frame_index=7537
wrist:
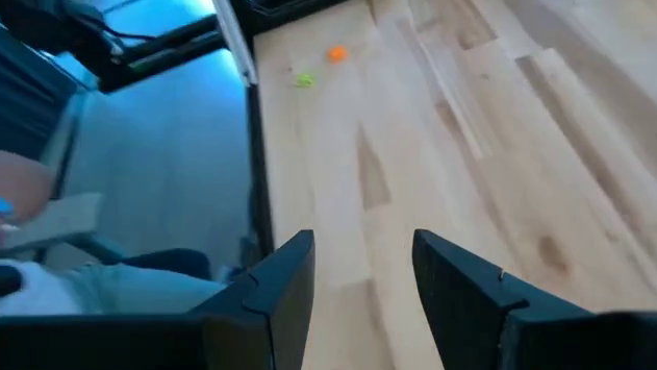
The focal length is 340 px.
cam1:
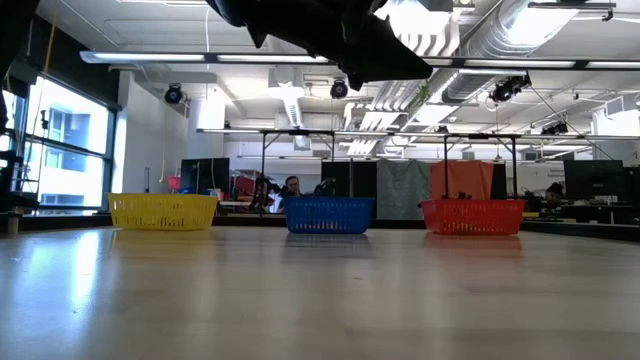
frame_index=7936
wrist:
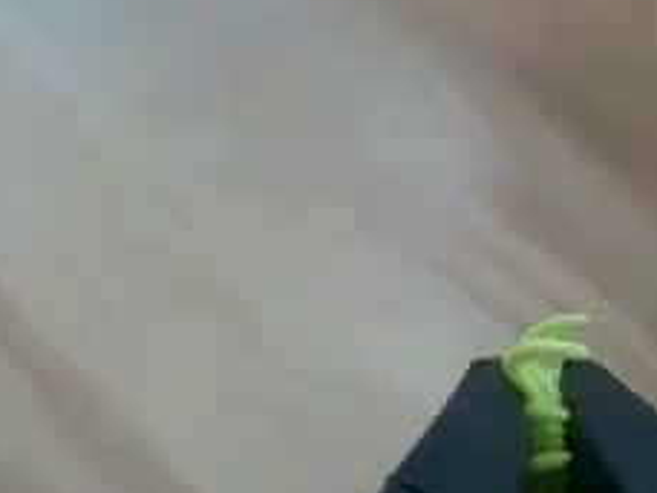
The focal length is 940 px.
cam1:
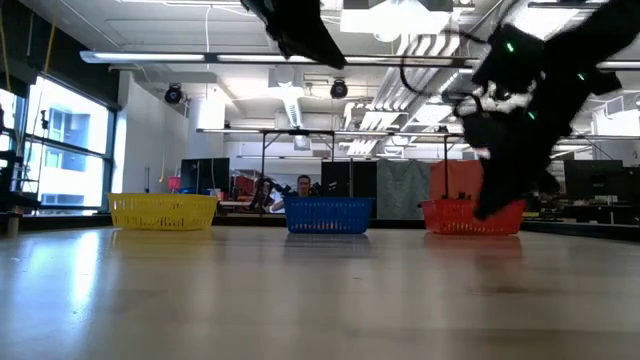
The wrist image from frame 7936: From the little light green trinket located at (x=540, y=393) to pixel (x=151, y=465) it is 8.5 centimeters.
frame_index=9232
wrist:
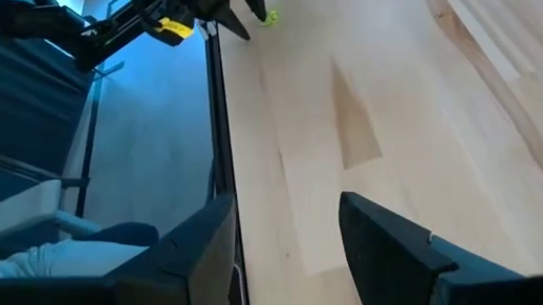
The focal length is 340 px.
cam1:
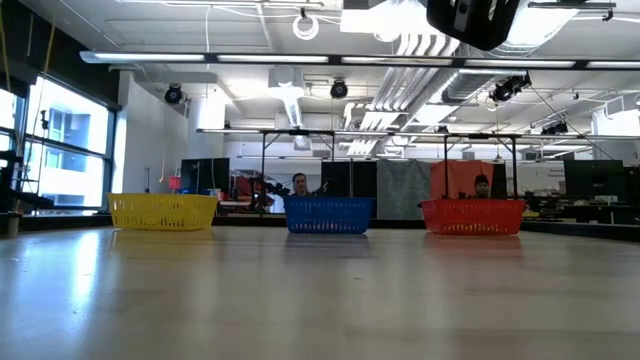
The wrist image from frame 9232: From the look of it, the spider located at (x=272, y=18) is 39.3 centimeters from the camera.
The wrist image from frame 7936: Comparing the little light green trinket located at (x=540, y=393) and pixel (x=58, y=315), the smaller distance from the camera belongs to the little light green trinket located at (x=540, y=393).
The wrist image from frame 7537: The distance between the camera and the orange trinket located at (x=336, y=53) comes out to 47.9 centimeters.
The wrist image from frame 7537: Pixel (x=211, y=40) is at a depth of 55.2 centimeters.
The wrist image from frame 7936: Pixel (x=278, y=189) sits 15.7 centimeters from the camera.
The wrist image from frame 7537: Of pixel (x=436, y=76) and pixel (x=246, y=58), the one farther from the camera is pixel (x=246, y=58).
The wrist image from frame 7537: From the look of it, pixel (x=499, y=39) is 40.8 centimeters from the camera.
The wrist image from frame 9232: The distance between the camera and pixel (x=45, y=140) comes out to 205.1 centimeters.
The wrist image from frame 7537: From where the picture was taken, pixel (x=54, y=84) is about 212.6 centimeters away.
